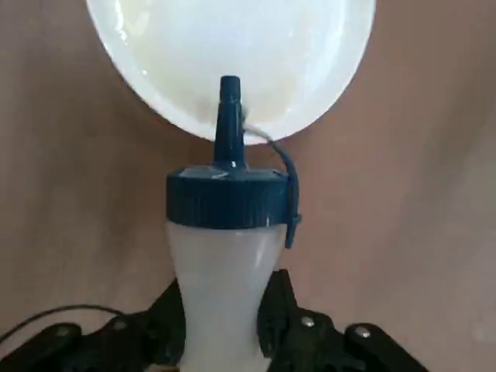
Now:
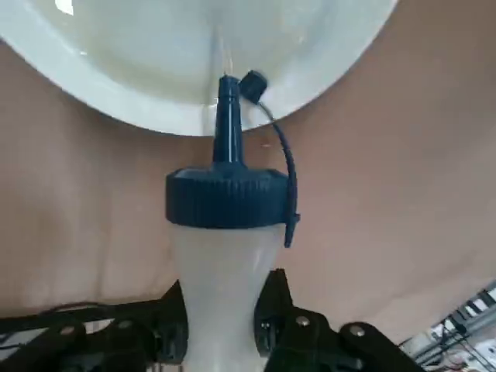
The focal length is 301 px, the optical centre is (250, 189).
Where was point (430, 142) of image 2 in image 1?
[406, 183]
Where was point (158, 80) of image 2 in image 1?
[200, 101]
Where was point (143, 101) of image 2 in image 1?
[189, 113]
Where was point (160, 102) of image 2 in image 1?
[201, 116]
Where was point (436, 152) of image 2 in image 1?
[413, 194]
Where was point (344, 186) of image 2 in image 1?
[343, 224]
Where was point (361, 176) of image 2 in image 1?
[356, 214]
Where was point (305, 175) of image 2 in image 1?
[309, 208]
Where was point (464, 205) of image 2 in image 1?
[451, 257]
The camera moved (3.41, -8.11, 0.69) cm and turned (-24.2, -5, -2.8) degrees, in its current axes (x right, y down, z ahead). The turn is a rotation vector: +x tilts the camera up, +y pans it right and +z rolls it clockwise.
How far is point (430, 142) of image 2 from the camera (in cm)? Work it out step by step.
In image 1: (406, 183)
Lens distortion: small
Corrected for the turn = (406, 183) rotated by (24.2, 5, 2.8) degrees = (463, 52)
Shift in y = 52 - 142 = -90 px
Pixels from centre = 52 - 189 = -137 px
Depth = (focal length * move down - pixels from centre * move ahead) / shift = (301 * (-8.11) - (-137) * 0.69) / (-90) = (-2441.11 - (-94.53)) / (-90) = -2346.58 / (-90) = 26.1 cm
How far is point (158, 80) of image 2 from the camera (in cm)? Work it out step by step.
In image 1: (200, 101)
Lens distortion: small
Corrected for the turn = (200, 101) rotated by (24.2, 5, 2.8) degrees = (227, -68)
Shift in y = -68 - 80 = -148 px
Pixels from centre = -68 - 189 = -257 px
Depth = (focal length * move down - pixels from centre * move ahead) / shift = (301 * (-8.11) - (-257) * 0.69) / (-148) = (-2441.11 - (-177.33)) / (-148) = -2263.78 / (-148) = 15.3 cm
